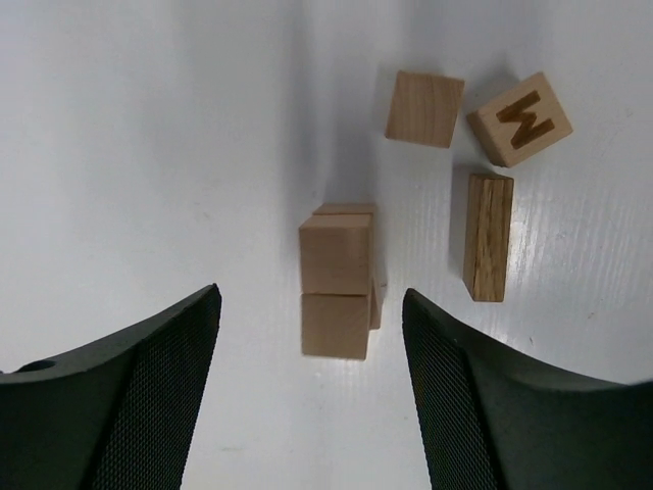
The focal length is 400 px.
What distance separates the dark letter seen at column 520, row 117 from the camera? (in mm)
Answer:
171 millimetres
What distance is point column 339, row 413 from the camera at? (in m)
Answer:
0.256 metres
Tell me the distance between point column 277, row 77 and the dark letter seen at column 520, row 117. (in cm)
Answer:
12.2 centimetres
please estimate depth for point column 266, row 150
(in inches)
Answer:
8.8 inches
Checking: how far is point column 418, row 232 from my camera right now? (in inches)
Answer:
8.6 inches
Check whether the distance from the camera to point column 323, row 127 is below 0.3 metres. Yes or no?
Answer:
yes
